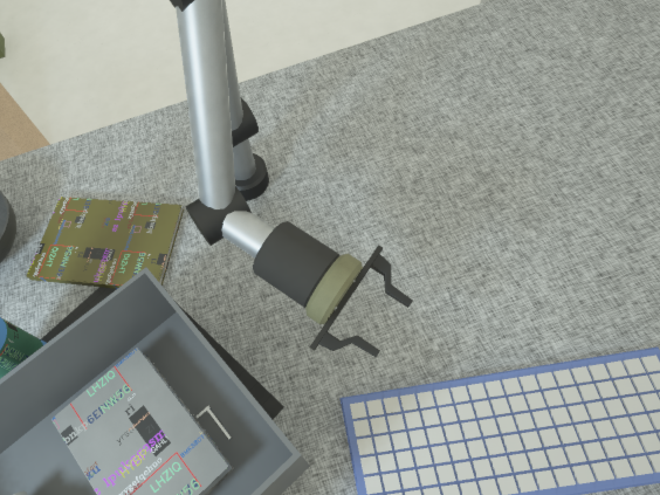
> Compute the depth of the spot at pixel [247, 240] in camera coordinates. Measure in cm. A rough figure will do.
51 cm
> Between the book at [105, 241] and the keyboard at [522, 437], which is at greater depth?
the book
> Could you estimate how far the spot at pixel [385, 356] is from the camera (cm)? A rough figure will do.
59 cm
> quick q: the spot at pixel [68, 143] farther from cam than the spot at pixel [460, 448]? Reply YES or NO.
YES
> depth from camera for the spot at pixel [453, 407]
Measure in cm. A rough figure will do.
54 cm
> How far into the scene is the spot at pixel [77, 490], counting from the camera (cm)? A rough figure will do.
52 cm
